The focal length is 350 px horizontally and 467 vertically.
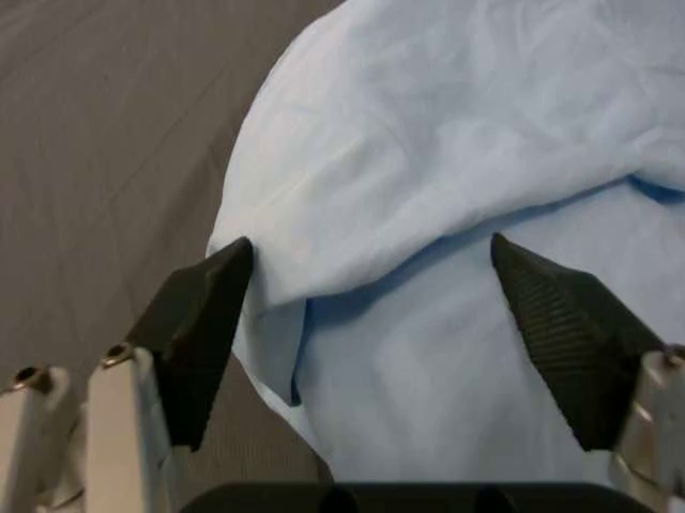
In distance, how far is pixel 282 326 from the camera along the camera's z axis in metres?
0.148

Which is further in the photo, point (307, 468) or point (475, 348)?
point (307, 468)

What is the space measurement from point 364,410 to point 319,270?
0.149 ft

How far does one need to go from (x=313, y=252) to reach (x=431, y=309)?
51mm

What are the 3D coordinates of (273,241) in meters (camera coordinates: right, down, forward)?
(-0.028, -0.006, 0.146)

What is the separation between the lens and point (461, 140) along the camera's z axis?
155 millimetres

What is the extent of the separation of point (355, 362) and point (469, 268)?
5.5 centimetres

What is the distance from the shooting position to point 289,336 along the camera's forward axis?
0.494ft

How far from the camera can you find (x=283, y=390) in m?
0.156

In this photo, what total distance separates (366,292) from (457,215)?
0.044 metres

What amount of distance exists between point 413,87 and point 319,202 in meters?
0.064

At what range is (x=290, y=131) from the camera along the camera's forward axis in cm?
16.6

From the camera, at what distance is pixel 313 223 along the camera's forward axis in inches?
5.70

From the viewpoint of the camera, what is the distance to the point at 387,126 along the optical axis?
0.499 ft

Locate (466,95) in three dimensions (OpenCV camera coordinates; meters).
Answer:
(0.061, -0.059, 0.167)

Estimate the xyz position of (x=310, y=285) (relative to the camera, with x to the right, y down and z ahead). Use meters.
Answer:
(-0.011, 0.008, 0.137)

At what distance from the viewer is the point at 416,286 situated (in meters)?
0.143

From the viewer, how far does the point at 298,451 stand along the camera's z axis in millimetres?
185

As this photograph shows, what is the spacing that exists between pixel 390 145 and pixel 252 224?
0.066 m
